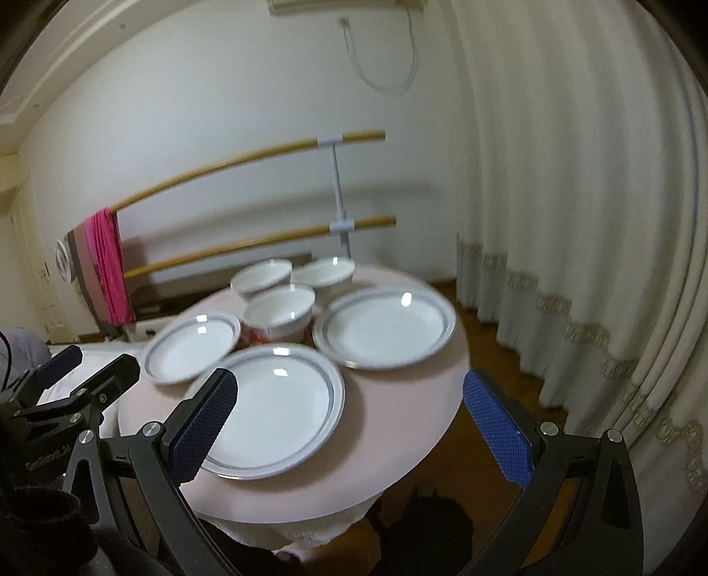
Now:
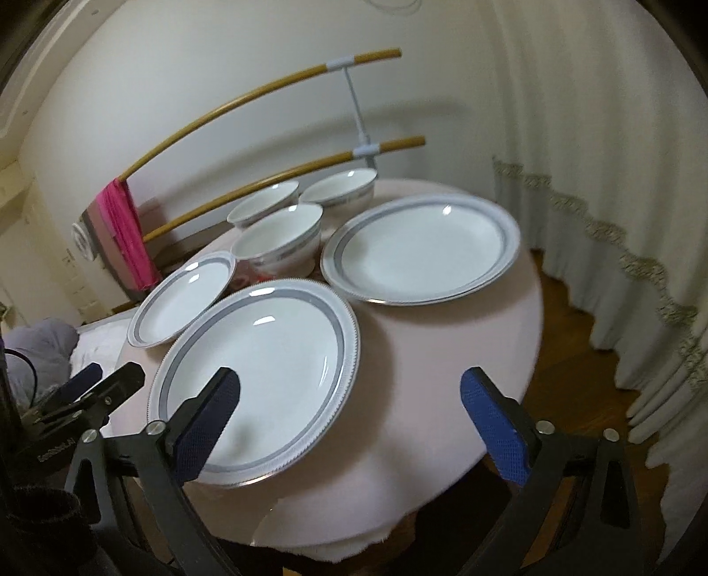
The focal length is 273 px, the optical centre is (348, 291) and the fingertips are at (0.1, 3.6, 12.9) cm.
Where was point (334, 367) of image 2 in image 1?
[326, 408]
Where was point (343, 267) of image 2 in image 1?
[328, 338]
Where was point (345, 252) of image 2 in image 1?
[330, 327]
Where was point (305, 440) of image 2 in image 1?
[302, 454]
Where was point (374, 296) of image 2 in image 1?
[350, 361]
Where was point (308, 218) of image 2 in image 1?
[305, 299]
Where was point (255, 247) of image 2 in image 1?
[261, 316]
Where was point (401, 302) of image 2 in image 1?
[369, 366]
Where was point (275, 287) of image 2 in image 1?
[277, 349]
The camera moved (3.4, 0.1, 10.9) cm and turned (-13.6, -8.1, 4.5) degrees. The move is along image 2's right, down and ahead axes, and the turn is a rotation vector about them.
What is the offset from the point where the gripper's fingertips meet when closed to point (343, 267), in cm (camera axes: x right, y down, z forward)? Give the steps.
Same point in image 1: (328, 338)
Lens distortion: small
Without the rotation = (328, 338) rotated by (13.6, 8.1, -4.5) degrees = (368, 273)
Shift in x = 368 - 343 = 25 px
Pixels from centre = 368 - 348 = 20 px
Depth = (focal length * move right - pixels from centre * move ahead) / shift = (273 * 3.4 - 20 * 10.9) / 25 = (928.2 - 218) / 25 = 710.2 / 25 = 28.4 cm
Right of the camera = (x - centre x) * depth / focal length = (343 - 348) * 28.4 / 273 = -0.5 cm
Down from the camera = (y - centre y) * depth / focal length = (267 - 291) * 28.4 / 273 = -2.5 cm
From the fingertips = (right, down, depth) - fingertips = (-0.5, -2.5, 28.4) - (0.1, 3.6, 12.9) = (-0.6, -6.1, 15.5) cm
Would closing now pinch that exact spot? no
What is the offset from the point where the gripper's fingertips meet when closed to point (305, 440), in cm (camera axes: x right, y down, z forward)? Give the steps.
Same point in image 1: (302, 454)
Lens distortion: too large to triangulate
Depth ≈ 14.3 cm
Right of the camera ≈ -2.5 cm
Down from the camera ≈ 8.8 cm
From the fingertips = (right, down, depth) - fingertips = (-2.5, 8.8, 14.3) - (0.1, 3.6, 12.9) = (-2.6, 5.2, 1.4) cm
Would closing now pinch that exact spot? no
